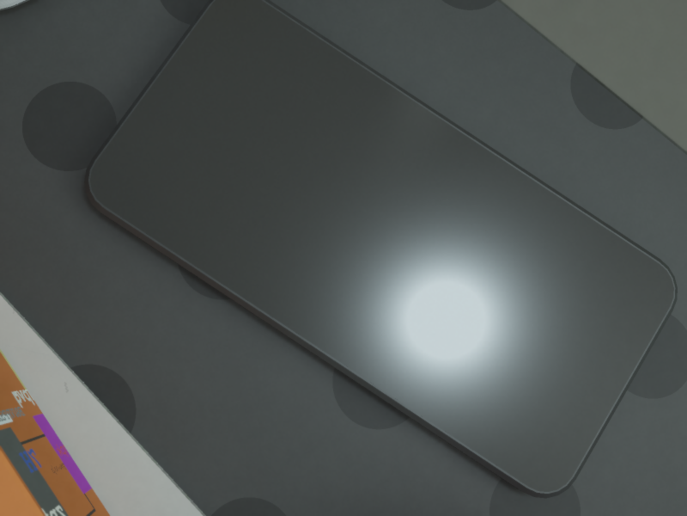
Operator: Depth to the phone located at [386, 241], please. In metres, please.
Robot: 0.210
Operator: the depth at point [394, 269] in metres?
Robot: 0.209
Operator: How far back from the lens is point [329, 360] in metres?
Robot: 0.205
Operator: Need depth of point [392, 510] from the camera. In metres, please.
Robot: 0.209
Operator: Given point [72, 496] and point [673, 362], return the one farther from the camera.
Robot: point [673, 362]
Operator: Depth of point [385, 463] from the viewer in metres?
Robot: 0.210
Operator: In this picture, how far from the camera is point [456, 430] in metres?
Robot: 0.205
